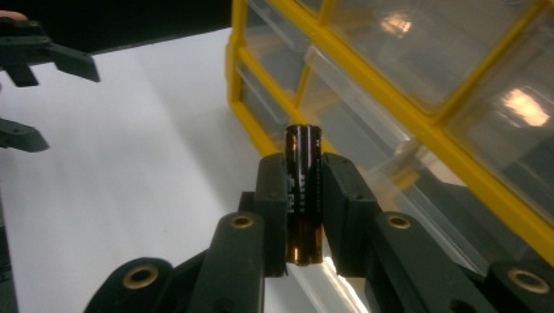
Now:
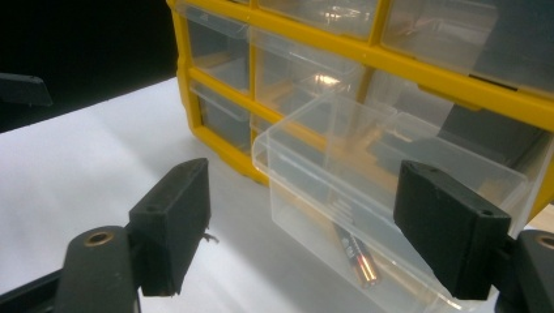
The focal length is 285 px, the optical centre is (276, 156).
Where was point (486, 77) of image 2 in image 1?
[538, 213]
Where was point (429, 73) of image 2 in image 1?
[480, 182]
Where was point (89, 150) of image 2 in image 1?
[129, 101]
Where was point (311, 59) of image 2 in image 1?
[365, 108]
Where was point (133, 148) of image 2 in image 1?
[170, 107]
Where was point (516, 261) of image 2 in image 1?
on the gripper
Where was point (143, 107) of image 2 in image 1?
[185, 61]
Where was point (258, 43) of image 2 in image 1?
[315, 66]
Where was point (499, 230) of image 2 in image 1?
on the gripper
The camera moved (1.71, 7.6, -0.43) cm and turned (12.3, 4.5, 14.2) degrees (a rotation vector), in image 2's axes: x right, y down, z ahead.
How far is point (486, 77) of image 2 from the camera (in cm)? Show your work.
Match in image 1: (538, 213)
Lens distortion: small
With the camera's turn undone = (538, 213) rotated by (-12.3, -4.5, -14.2) degrees = (522, 210)
Disparity in y = 210 - 77 = 133 px
Pixels from centre = 210 - 156 = 54 px
Depth = (focal length × move down - pixels from centre × move ahead) / disparity = (285 × 7.6 - 54 × (-0.43)) / 133 = (2166 - (-23.22)) / 133 = 2189.22 / 133 = 16.5 cm
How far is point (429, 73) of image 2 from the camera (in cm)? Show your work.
Match in image 1: (480, 182)
Lens distortion: small
With the camera's turn undone = (480, 182) rotated by (-12.3, -4.5, -14.2) degrees = (460, 194)
Disparity in y = 194 - 73 = 121 px
Pixels from centre = 194 - 156 = 38 px
Depth = (focal length × move down - pixels from centre × move ahead) / disparity = (285 × 7.6 - 38 × (-0.43)) / 121 = (2166 - (-16.34)) / 121 = 2182.34 / 121 = 18.0 cm
